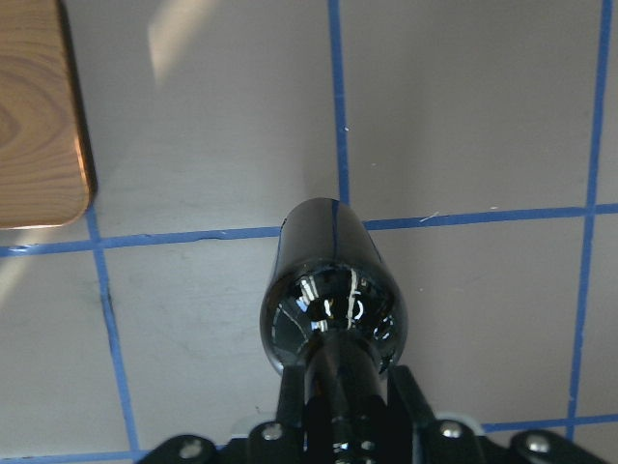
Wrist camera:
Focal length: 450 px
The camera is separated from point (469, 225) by 438 mm.
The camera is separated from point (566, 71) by 406 mm.
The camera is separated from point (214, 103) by 403 mm.
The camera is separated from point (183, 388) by 470 mm.
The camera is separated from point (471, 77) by 405 mm.
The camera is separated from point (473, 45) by 398 mm.
